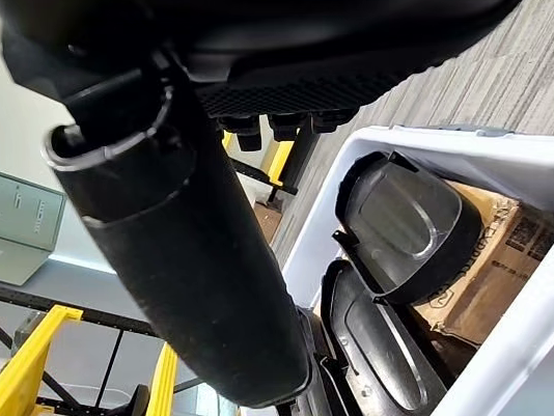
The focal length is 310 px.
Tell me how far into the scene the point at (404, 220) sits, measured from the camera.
38.0 cm
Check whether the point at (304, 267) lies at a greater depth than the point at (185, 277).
yes
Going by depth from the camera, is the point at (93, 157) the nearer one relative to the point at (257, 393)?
yes
